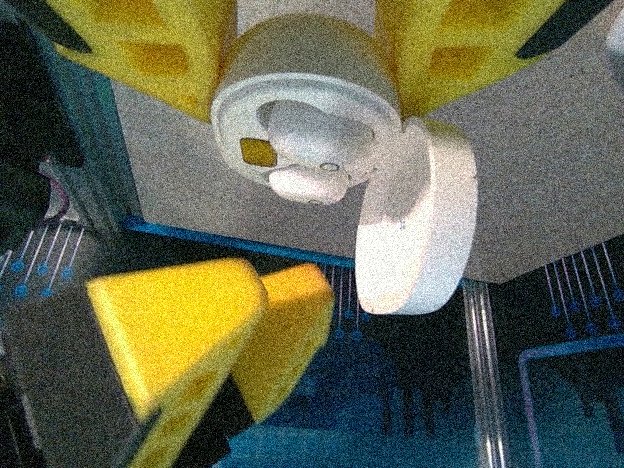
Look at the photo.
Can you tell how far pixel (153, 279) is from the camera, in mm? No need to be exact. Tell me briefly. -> Depth: 89 millimetres.
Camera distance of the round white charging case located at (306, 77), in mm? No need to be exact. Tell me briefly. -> Close to 63 millimetres.
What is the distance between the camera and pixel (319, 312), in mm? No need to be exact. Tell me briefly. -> Close to 136 millimetres.
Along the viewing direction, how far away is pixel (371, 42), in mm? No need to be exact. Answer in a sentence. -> I'd say 71 millimetres.
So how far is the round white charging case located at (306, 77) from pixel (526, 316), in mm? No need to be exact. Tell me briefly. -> About 786 millimetres apart.
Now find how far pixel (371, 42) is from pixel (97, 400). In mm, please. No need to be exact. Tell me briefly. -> ~92 millimetres
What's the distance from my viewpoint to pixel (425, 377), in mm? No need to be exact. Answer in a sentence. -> Its depth is about 735 millimetres.
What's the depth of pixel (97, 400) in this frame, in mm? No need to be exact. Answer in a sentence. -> Its depth is about 81 millimetres.
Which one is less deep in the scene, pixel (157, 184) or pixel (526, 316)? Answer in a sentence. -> Pretty sure it's pixel (157, 184).
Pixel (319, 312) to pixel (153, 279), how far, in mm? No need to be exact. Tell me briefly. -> Close to 64 millimetres.
